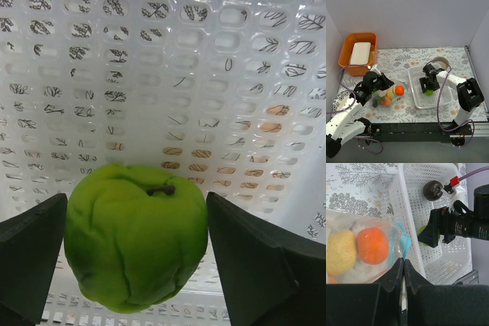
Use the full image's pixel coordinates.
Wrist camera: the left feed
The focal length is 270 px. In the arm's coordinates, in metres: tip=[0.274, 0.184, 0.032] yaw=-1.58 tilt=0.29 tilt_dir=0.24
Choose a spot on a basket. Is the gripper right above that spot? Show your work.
Basket: at (126, 82)
Going straight down, the gripper lands at: (136, 200)
Gap right in the picture ~ -0.006 m
Gap up in the picture ~ 0.062 m
Picture right, in the arm's axes = (cos(yaw), sin(yaw)) = (cos(-1.58), sin(-1.58)) = (-0.009, -1.000)
Picture up, in the arm's axes = (-sin(yaw), cos(yaw)) = (1.000, -0.009)
Move = gap right * picture right + gap up * picture up = -0.006 * (-0.009, -1.000) + 0.062 * (1.000, -0.009) = (0.062, 0.005) m
New position = tip + move = (0.274, 0.184) + (0.062, 0.005) = (0.336, 0.189) m
Distance to move = sqrt(0.062**2 + 0.005**2) = 0.062 m
Lined up (within 0.02 m)? 0.062 >= 0.02, so no
